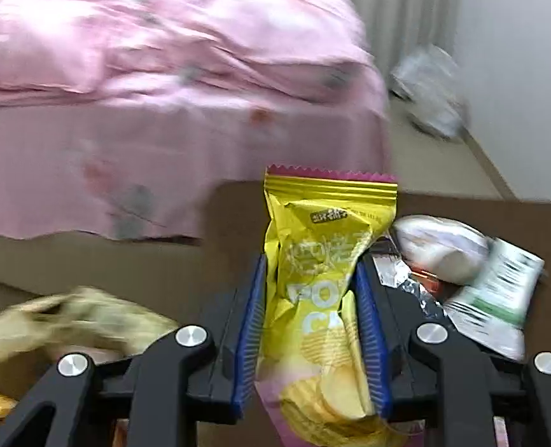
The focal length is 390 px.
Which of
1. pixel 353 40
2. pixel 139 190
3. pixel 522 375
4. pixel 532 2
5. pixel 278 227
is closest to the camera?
pixel 522 375

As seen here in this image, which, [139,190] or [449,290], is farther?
[139,190]

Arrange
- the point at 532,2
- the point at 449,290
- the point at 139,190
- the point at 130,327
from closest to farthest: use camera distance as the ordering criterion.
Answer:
the point at 130,327 → the point at 449,290 → the point at 139,190 → the point at 532,2

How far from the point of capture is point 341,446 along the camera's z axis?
3.62 inches

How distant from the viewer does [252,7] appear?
525mm

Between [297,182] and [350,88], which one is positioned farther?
[350,88]

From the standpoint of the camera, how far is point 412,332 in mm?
82

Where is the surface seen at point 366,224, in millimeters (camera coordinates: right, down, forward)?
(29, 1, 123)

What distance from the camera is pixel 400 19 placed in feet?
6.477

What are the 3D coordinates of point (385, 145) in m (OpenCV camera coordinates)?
(0.183, -0.128, 0.622)

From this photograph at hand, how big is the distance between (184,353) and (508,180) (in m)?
1.621

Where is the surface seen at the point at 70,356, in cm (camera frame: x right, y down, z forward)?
(-4.8, 3.2, 7.9)

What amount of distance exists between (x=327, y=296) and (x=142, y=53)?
0.608 metres

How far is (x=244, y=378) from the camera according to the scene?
0.082 m

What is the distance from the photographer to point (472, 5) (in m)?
1.612

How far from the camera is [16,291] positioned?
91.2 centimetres

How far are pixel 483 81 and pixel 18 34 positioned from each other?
1.821 meters

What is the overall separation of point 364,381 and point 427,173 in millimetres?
1593

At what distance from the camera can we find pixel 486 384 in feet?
0.211

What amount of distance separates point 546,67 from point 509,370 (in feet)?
4.719

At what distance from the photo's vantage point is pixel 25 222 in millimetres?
717

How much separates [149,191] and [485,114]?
1.578m

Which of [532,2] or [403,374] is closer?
[403,374]
